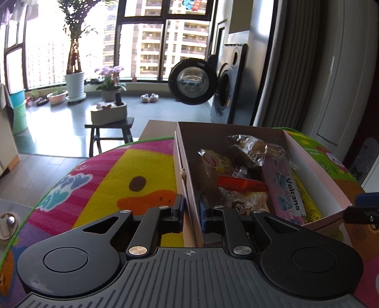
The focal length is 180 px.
* **camera depth of the open door at (193, 81):** 68 in
* **the colourful play mat at (113, 180) / the open door at (193, 81) distance:** 68 in
* **the colourful play mat at (113, 180) z distance from camera:** 9 in
